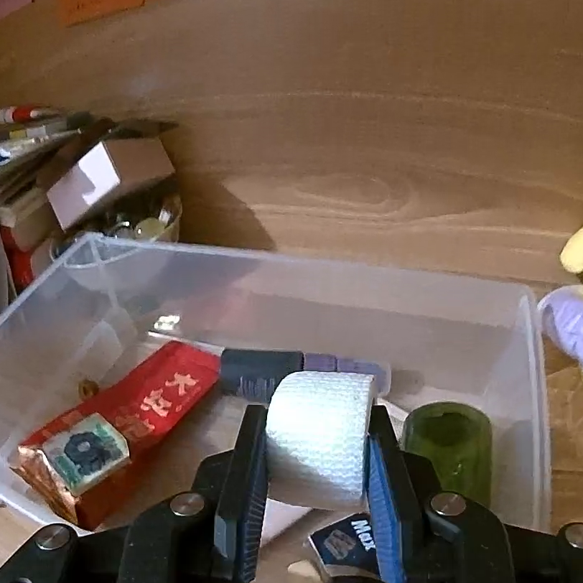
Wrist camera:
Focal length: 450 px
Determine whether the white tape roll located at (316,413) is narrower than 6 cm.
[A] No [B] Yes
B
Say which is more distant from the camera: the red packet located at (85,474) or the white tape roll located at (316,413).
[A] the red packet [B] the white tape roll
A
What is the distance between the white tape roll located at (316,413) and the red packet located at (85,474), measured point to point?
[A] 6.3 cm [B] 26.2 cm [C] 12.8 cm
C
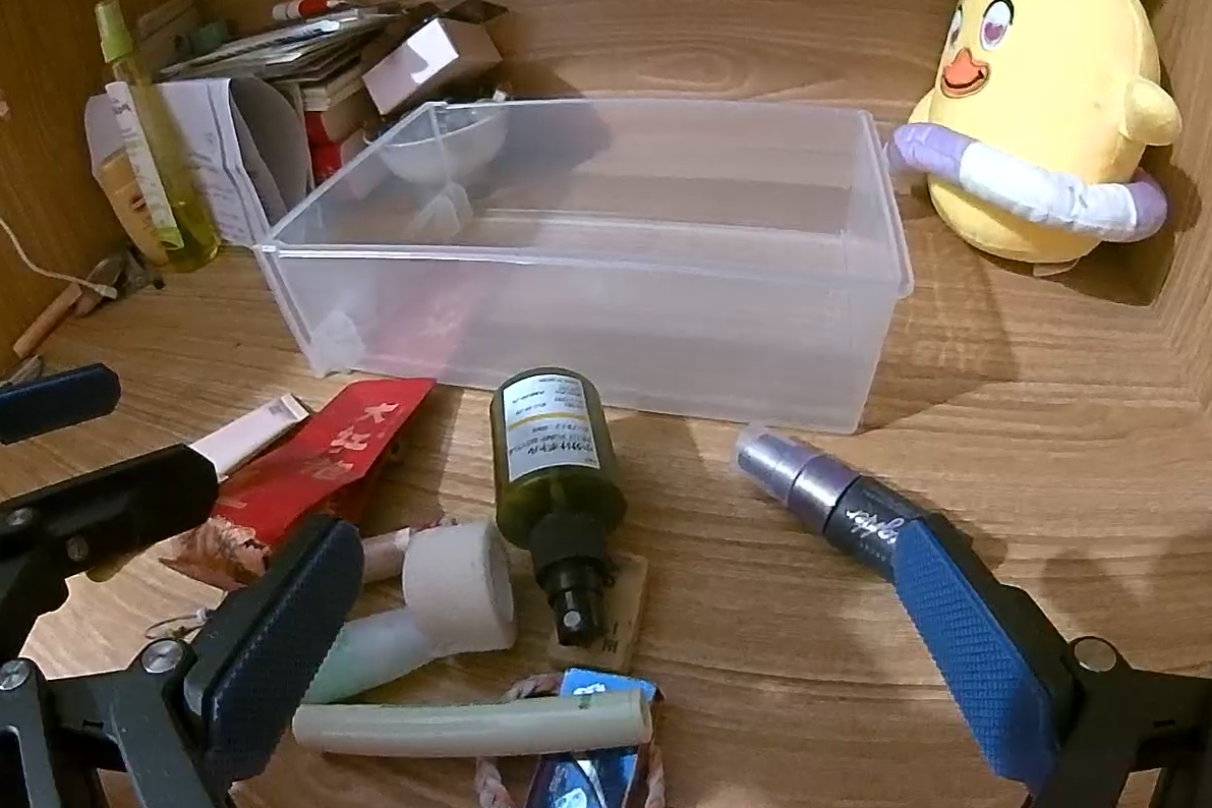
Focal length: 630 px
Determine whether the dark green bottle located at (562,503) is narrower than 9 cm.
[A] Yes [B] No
A
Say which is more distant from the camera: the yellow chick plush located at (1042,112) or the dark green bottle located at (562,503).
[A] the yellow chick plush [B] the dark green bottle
A
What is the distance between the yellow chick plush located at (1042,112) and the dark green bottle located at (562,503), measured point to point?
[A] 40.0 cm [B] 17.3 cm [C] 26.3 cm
C
